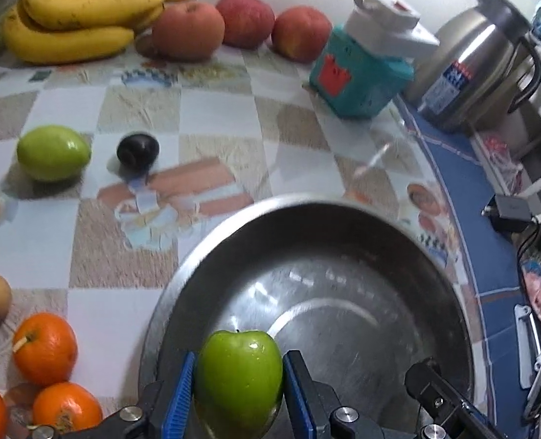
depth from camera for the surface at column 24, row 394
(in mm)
101 millimetres
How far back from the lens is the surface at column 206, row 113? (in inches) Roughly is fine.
10 inches
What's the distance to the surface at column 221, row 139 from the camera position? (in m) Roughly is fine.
0.23 metres
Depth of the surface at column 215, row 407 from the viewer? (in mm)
88 millimetres
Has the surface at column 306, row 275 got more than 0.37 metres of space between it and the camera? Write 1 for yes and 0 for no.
0
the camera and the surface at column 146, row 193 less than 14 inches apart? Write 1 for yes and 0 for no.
1
